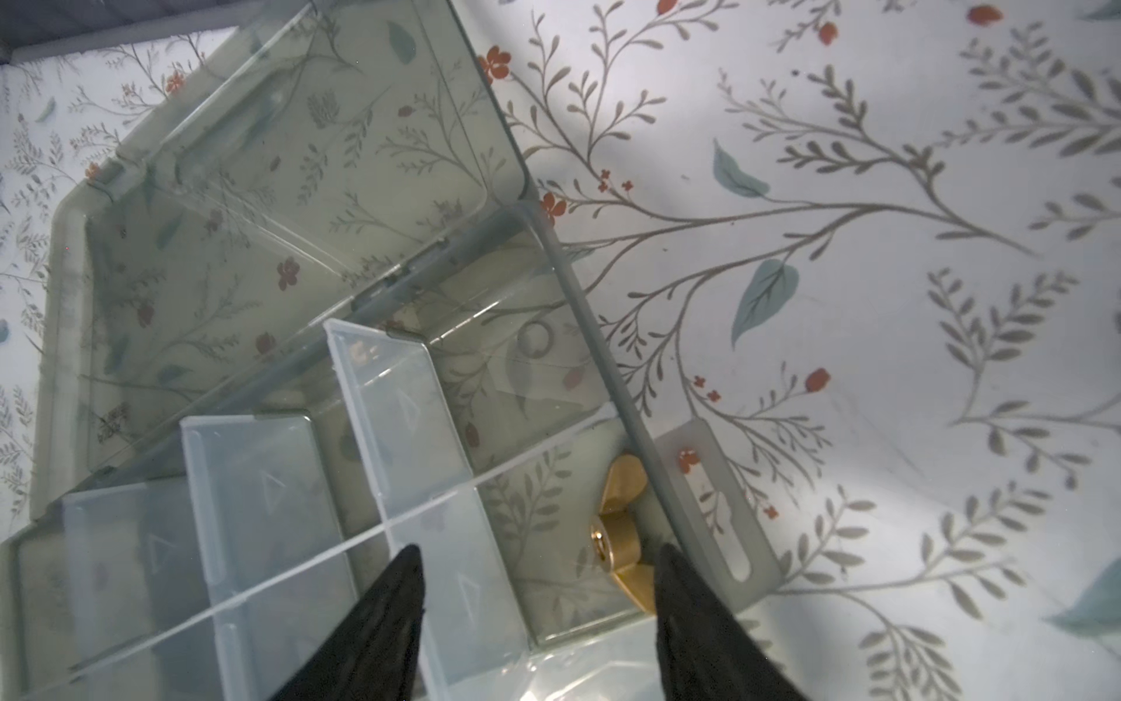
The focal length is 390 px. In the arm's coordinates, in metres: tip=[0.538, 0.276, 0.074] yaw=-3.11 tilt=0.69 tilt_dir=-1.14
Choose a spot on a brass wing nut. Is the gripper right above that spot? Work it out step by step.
Brass wing nut: at (615, 533)
Where the gripper would land: (590, 515)
Gap right in the picture ~ 0.011 m
Gap up in the picture ~ -0.001 m
Picture right, in the arm's axes = (cos(yaw), sin(yaw)) = (cos(-3.11), sin(-3.11)) = (-1.000, -0.032)
Picture up, in the arm's axes = (-sin(yaw), cos(yaw)) = (0.032, -1.000)
Move = gap right * picture right + gap up * picture up = 0.011 * (-1.000, -0.032) + (-0.001) * (0.032, -1.000) = (-0.011, 0.001) m
Goal = tip + move = (0.538, 0.276) + (-0.011, 0.001) = (0.527, 0.277) m
Length of the move = sqrt((-0.011)**2 + 0.001**2) = 0.011 m
Lined up (within 0.02 m)? 0.011 < 0.02, so yes
